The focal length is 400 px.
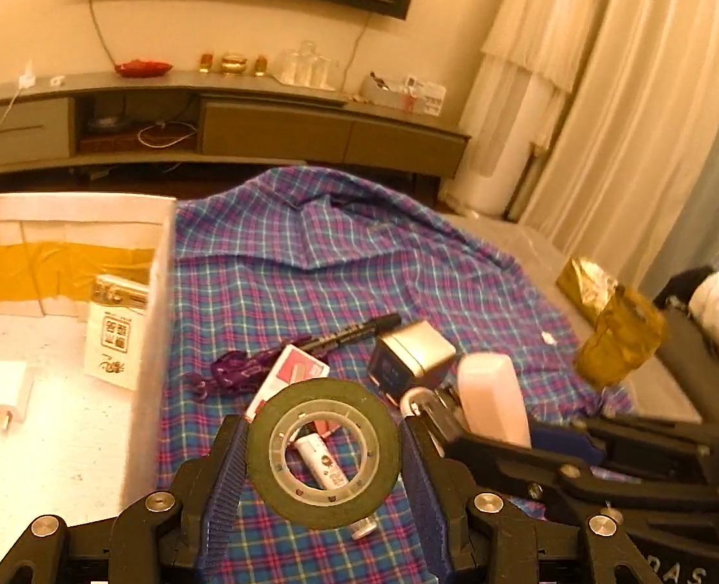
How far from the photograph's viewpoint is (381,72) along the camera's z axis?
174.8 centimetres

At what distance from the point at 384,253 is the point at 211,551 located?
1.323 ft

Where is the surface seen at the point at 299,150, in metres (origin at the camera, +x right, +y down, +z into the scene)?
(-0.222, -0.556, 1.480)

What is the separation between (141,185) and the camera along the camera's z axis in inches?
54.83

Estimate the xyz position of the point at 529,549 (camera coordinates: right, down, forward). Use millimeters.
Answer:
(34, 48, 60)

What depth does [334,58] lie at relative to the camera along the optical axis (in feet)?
5.316

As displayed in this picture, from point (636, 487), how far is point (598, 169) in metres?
1.996

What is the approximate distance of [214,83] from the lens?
126.2cm

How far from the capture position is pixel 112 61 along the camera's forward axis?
122.0cm

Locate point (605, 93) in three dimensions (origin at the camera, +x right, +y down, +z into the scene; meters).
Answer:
(1.203, -0.967, 1.484)

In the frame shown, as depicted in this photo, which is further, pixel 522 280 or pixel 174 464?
pixel 522 280

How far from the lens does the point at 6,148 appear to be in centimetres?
95.5

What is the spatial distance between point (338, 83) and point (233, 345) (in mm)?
1701

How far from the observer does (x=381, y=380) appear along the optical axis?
326mm

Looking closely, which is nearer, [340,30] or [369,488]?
[369,488]

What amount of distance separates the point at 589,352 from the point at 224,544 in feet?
1.518

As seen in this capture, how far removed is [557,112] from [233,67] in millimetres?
1500

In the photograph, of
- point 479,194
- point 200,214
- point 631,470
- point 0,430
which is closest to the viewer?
point 631,470

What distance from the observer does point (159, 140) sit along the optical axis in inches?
50.67

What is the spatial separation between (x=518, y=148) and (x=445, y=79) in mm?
537

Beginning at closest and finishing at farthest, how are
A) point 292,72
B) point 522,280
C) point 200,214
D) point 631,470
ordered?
point 631,470, point 200,214, point 522,280, point 292,72

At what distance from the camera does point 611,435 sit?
13.8cm

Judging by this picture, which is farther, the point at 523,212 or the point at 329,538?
the point at 523,212
